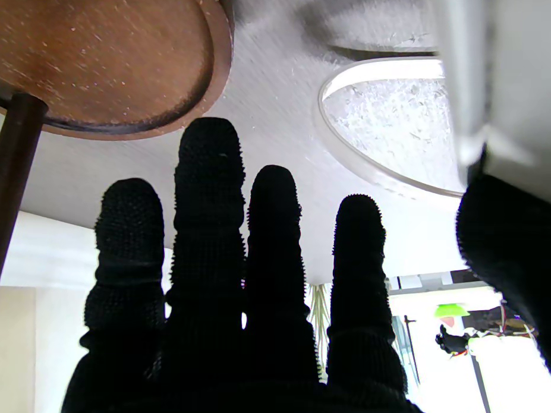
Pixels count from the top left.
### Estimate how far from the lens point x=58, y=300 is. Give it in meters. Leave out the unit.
0.294

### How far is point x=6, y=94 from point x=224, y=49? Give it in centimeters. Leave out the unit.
10.6

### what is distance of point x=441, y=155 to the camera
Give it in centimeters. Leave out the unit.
23.5

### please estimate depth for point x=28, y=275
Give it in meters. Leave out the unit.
0.275

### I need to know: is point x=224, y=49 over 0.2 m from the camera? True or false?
false

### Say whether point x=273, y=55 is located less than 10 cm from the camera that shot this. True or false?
false

